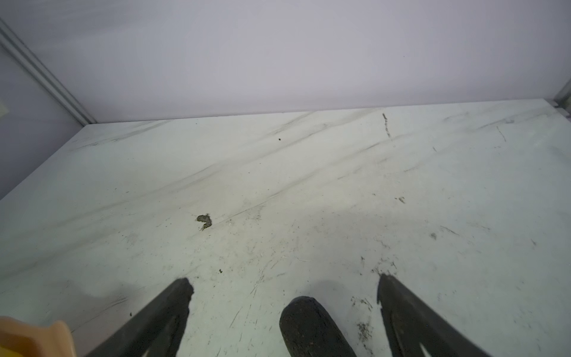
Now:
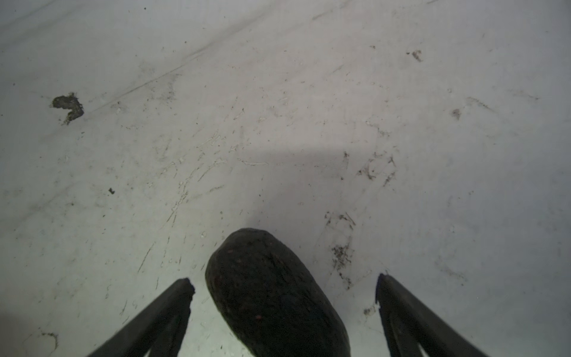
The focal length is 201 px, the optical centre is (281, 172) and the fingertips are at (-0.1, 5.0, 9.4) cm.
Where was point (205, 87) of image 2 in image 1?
[278, 213]
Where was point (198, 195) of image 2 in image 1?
[270, 277]
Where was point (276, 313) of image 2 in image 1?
[321, 344]
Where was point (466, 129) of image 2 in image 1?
[442, 246]
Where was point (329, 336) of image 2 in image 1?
out of view
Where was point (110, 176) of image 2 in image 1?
[221, 261]
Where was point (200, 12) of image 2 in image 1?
[277, 174]
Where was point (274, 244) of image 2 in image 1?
[319, 305]
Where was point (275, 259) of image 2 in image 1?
[320, 312]
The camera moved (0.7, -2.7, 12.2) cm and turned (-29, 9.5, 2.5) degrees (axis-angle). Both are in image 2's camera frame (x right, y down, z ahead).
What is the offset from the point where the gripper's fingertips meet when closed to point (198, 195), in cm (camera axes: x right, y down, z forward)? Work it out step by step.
Same point in image 1: (270, 277)
Lens distortion: small
Without the rotation = (270, 277) rotated by (29, -9.5, -2.5) degrees = (241, 169)
Parallax in x = 241 - 198 = 43 px
Pixels from centre = 241 - 281 = -40 px
Depth = (focal length * move right - pixels from centre * move ahead) / parallax = (201 * 0.7 - (-40) * 12.2) / 43 = (140.7 - (-488)) / 43 = 628.7 / 43 = 14.6 cm
Right of the camera = (x - centre x) * depth / focal length = (198 - 281) * 14.6 / 201 = -6.0 cm
Down from the camera = (y - centre y) * depth / focal length = (195 - 172) * 14.6 / 201 = 1.7 cm
From the fingertips = (right, down, depth) - fingertips = (-6.0, 1.7, 14.6) - (-0.1, 5.0, 9.4) = (-5.9, -3.3, 5.2) cm
If I closed now, would that point be between the fingertips? no
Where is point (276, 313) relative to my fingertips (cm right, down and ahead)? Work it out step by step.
Same point in image 1: (321, 344)
Lens distortion: small
Without the rotation = (321, 344) rotated by (29, -9.5, -2.5) degrees = (285, 211)
Parallax in y = 211 - 313 = -102 px
Pixels from centre = 211 - 172 = 39 px
Depth = (focal length * move down - pixels from centre * move ahead) / parallax = (201 * (-2.7) - 39 * 12.2) / (-102) = (-542.7 - 475.8) / (-102) = -1018.5 / (-102) = 10.0 cm
Right of the camera ~ -0.3 cm
Down from the camera ~ 6.6 cm
From the fingertips = (right, down, depth) - fingertips = (-0.3, 6.6, 10.0) - (-0.1, 5.0, 9.4) = (-0.2, 1.6, 0.6) cm
If I closed now, would that point be between the fingertips? maybe
